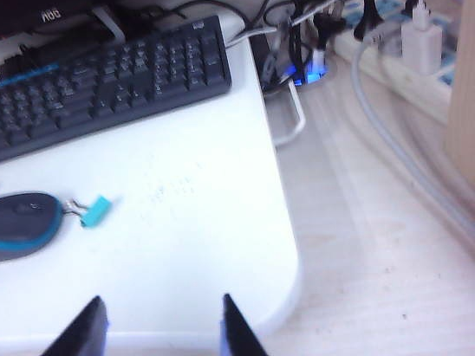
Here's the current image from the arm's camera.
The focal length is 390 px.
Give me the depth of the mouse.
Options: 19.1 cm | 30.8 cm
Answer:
30.8 cm
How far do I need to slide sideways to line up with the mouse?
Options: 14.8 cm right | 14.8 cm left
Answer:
14.8 cm left
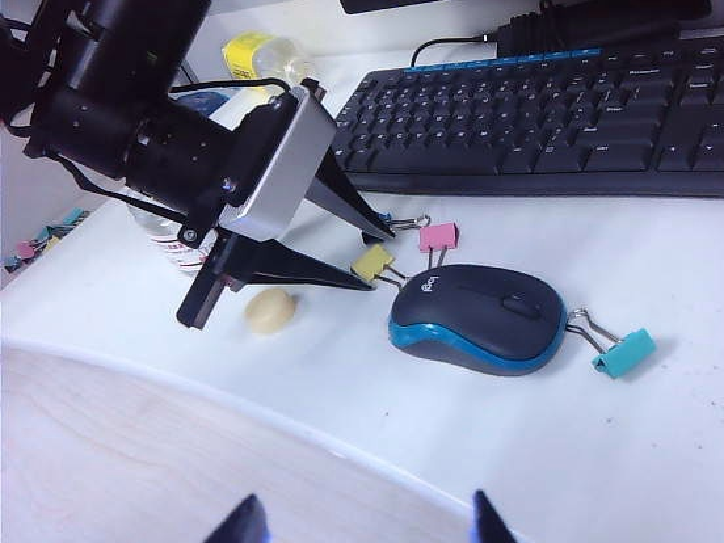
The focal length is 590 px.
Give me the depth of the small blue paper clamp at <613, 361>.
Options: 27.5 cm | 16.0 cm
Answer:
27.5 cm
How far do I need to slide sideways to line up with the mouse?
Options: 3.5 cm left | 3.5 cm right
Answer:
3.5 cm right
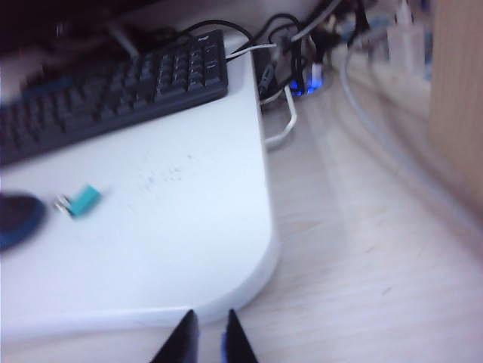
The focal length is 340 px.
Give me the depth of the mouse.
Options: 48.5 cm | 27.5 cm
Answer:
27.5 cm
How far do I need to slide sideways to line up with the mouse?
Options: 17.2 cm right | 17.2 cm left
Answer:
17.2 cm left
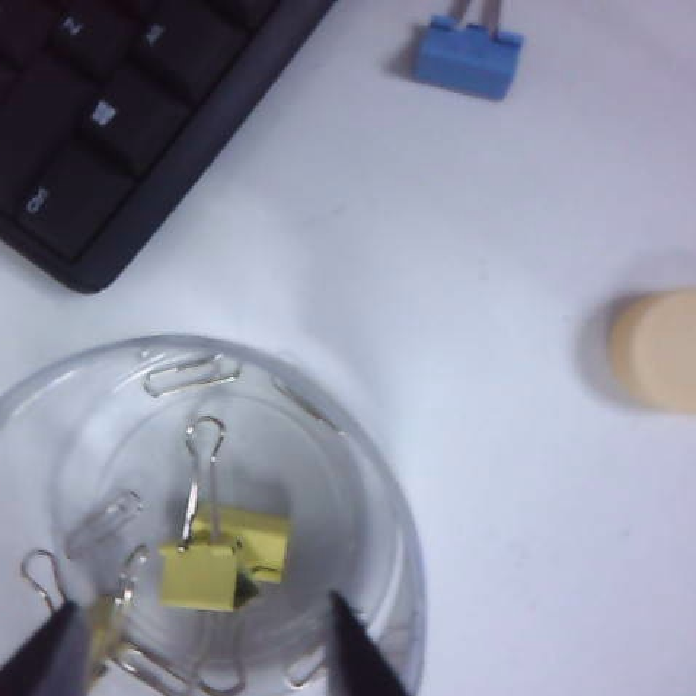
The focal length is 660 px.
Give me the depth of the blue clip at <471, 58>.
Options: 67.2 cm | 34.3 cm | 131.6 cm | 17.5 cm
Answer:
17.5 cm
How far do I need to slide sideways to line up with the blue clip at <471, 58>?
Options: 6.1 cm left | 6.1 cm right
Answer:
6.1 cm right
